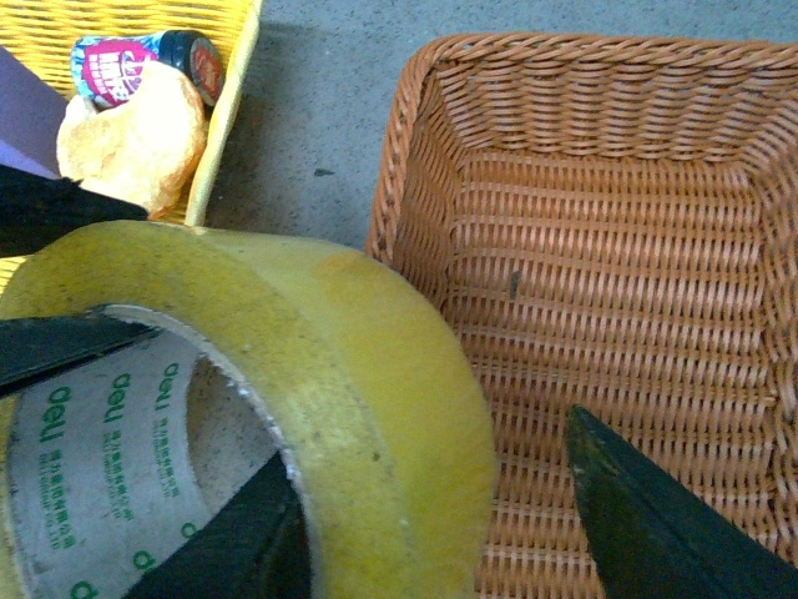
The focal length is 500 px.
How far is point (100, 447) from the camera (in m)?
0.12
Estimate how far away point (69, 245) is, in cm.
9.0
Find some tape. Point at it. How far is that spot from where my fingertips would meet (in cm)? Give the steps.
Where the fingertips would meet: pixel (438, 417), depth ≈ 10.0 cm
Tape: pixel (355, 381), depth ≈ 7.3 cm
Ahead = object depth - fingertip depth = 7.3 - 10.0 = -2.7 cm
Right of the fingertips ≈ -1.4 cm
Down from the fingertips ≈ -1.1 cm
Straight-line distance = sqrt(ahead^2 + right^2 + down^2) = sqrt((-2.7)^2 + (-1.4)^2 + (-1.1)^2) = 3.2 cm
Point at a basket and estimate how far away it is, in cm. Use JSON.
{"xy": [586, 199], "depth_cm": 28.3}
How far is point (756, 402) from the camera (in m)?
0.24
